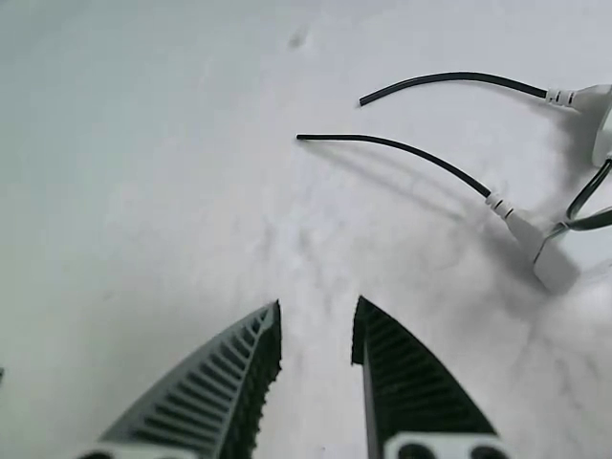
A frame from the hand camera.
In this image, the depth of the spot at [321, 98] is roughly 25.7 centimetres.
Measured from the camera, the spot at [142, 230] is 22.8 centimetres away.
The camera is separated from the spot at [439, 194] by 21.7 centimetres.
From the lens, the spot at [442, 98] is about 24.5 centimetres away.
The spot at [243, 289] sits 20.6 centimetres from the camera.
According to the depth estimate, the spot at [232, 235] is 22.0 centimetres from the camera.
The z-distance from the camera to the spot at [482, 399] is 17.1 centimetres.
